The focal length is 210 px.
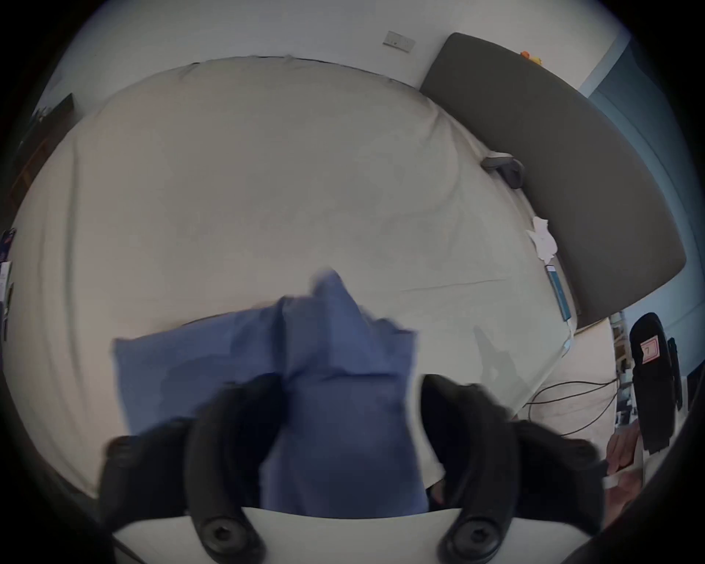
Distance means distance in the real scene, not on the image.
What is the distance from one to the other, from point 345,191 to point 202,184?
0.592 ft

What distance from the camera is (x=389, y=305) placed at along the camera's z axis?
20.3 cm

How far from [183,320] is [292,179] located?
7.75 inches

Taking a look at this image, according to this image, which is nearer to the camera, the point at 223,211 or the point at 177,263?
the point at 177,263

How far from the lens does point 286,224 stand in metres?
0.203

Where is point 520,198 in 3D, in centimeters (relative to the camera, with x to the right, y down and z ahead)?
(57.0, -28.8, 52.4)

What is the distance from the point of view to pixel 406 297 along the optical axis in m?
0.213

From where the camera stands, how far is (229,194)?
0.196 m

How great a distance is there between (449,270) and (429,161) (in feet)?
0.862

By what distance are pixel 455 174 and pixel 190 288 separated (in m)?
0.494

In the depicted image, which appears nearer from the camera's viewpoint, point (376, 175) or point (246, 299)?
point (246, 299)

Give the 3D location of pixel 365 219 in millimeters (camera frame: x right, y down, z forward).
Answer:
(15, -75, 239)

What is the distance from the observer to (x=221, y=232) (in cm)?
17.7

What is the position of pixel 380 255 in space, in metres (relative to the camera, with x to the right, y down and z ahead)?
(0.030, -0.030, 0.224)

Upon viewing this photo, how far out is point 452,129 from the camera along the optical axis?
57.7 centimetres

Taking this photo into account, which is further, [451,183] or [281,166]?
[451,183]

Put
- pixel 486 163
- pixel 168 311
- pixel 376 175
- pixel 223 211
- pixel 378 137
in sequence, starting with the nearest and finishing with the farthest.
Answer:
pixel 168 311 → pixel 223 211 → pixel 376 175 → pixel 378 137 → pixel 486 163

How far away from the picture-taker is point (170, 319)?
132mm

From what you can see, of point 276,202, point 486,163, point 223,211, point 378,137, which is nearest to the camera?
point 223,211

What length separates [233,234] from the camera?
181 mm

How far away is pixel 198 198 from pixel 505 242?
503mm

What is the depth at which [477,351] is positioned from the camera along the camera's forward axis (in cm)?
21.6

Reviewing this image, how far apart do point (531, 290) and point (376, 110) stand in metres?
0.553
